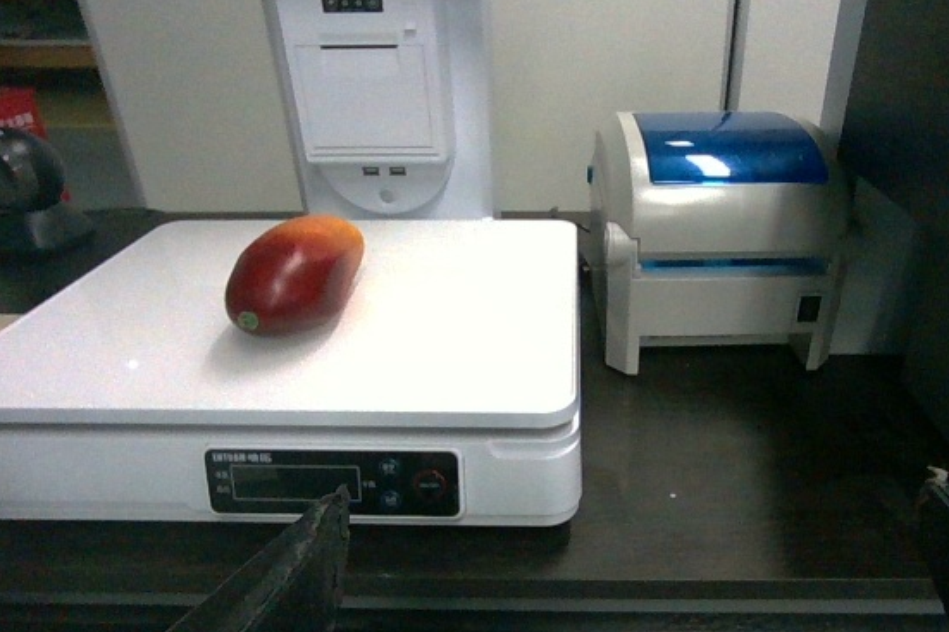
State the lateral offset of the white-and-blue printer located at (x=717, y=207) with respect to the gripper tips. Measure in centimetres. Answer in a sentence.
In the left-right direction, the white-and-blue printer located at (x=717, y=207) is displaced from the claw by 9cm to the right.
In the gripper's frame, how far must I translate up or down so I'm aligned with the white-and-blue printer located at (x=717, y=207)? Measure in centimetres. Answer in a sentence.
The up/down move of the end effector in its own frame that lines it up with the white-and-blue printer located at (x=717, y=207) is 8cm down.
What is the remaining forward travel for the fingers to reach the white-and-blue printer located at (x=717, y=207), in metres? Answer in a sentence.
The fingertips would draw even with the white-and-blue printer located at (x=717, y=207) after a forward move of 0.39m.
